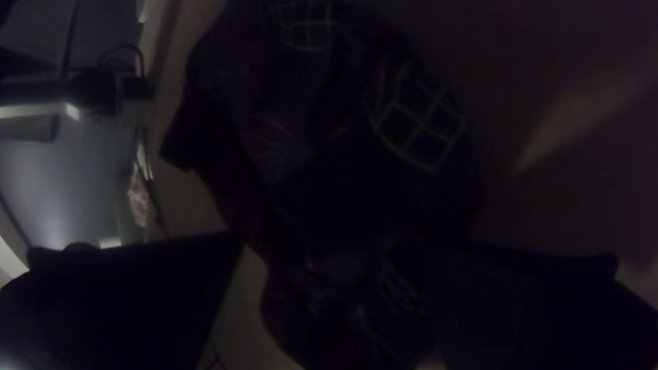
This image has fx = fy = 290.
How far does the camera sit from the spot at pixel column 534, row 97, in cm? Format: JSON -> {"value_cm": 7.8}
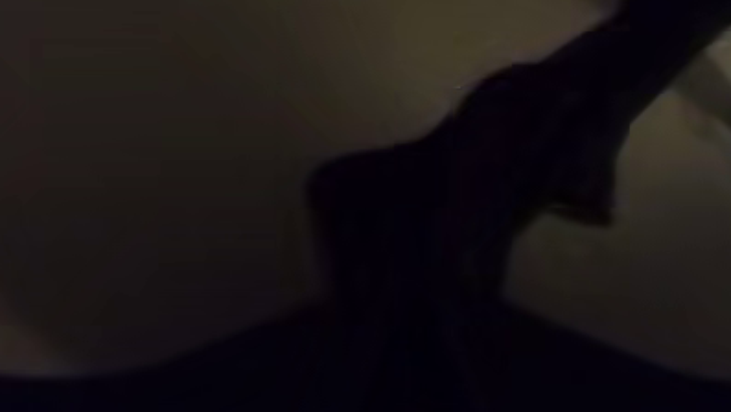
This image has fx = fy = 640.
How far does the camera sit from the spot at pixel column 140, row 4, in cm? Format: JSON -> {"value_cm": 48.9}
